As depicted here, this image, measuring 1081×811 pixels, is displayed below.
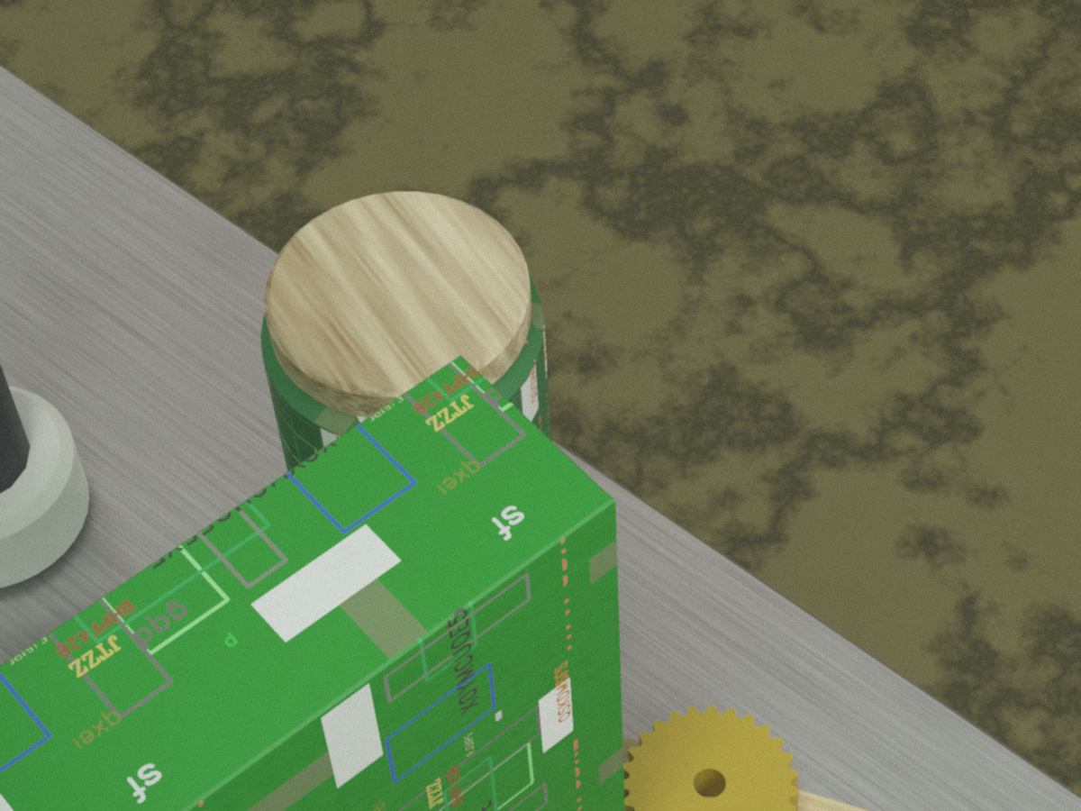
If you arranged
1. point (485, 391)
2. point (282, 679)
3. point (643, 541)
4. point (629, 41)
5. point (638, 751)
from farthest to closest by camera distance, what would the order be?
point (629, 41) → point (643, 541) → point (638, 751) → point (485, 391) → point (282, 679)

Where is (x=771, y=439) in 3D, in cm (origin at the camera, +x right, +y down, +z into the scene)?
(16.9, 2.5, 174.8)

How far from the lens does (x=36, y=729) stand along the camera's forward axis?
1.786ft

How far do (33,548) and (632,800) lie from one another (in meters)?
0.226

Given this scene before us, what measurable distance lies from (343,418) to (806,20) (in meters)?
1.357

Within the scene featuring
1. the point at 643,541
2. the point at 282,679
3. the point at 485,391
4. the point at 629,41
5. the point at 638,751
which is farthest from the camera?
the point at 629,41

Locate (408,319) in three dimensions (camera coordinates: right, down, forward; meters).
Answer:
(-0.040, -0.026, 0.719)

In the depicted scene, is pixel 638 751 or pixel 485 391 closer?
pixel 485 391

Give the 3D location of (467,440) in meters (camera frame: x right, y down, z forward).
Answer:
(-0.018, 0.009, 0.588)

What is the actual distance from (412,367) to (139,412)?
0.196 metres

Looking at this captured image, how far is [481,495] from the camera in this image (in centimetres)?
57.8

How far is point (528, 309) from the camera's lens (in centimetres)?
72.5

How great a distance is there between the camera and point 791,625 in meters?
0.806

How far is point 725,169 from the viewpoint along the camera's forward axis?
1908mm

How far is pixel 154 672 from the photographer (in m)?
0.552

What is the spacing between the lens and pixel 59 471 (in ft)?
2.675

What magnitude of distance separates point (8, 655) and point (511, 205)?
1.122 metres

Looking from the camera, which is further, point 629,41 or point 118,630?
point 629,41

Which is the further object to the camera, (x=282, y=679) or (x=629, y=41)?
(x=629, y=41)

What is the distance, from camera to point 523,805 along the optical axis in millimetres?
653

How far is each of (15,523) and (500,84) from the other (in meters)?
1.219

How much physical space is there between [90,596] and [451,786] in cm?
25.0

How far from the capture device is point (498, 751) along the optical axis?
621mm
